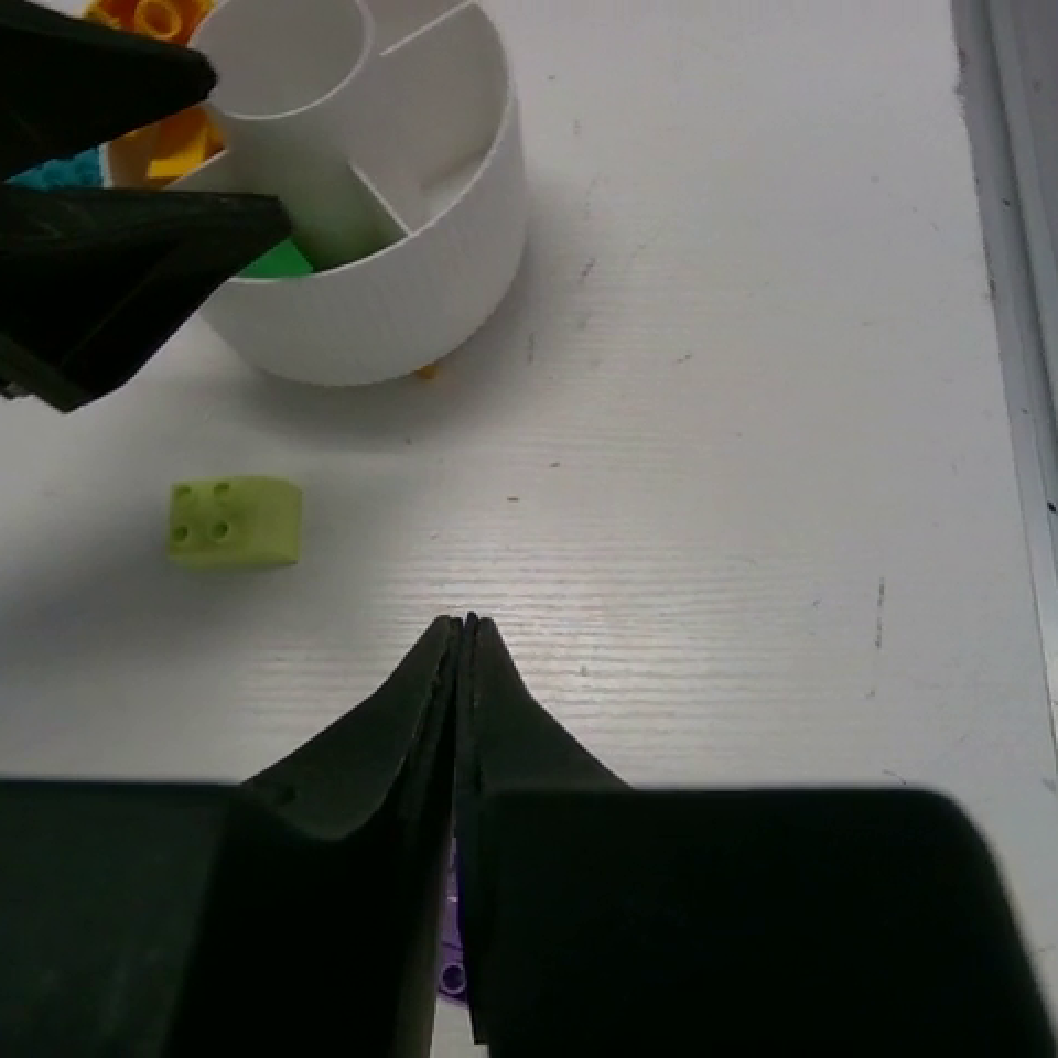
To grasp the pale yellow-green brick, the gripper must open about 35 millimetres.
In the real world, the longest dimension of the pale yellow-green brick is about 51 millimetres.
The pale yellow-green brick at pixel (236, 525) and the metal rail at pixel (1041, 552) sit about 307 millimetres from each other.
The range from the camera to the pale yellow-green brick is 334 millimetres.
